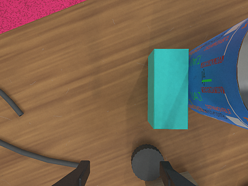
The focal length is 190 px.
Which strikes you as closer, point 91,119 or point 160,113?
point 160,113

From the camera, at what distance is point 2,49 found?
0.634 feet

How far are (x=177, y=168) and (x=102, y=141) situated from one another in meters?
0.083

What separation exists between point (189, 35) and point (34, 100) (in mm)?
176

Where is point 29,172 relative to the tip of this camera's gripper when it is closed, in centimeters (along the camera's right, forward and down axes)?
(-10.0, 4.9, 2.5)

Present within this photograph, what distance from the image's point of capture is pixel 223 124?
0.640ft

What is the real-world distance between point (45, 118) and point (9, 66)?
0.213 ft

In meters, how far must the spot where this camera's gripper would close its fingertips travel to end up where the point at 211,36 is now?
0.155

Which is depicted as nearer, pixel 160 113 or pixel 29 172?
pixel 160 113

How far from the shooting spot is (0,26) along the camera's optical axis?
105.5 centimetres

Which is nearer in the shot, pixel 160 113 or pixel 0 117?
pixel 160 113

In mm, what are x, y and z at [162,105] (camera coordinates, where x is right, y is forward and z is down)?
(32, 154, 10)

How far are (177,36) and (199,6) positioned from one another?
3.8 centimetres

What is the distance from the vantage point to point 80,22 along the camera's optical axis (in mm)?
193

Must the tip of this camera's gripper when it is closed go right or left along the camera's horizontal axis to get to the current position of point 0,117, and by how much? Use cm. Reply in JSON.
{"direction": "left", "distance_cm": 13.0}

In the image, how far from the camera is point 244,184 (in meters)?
0.197

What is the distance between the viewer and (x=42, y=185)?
0.645ft

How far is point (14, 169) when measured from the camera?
19.6 centimetres

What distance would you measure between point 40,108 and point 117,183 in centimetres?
11.3

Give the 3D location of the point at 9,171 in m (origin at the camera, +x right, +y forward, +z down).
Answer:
(-0.121, 0.196, 0.083)

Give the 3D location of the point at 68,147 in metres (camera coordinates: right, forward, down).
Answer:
(-0.059, 0.196, 0.057)

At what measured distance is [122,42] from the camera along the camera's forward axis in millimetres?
193

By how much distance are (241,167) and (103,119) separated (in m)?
0.154

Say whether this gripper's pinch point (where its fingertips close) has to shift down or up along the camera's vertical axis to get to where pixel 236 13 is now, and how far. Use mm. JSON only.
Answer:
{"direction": "up", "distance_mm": 141}

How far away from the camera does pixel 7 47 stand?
19.3 cm
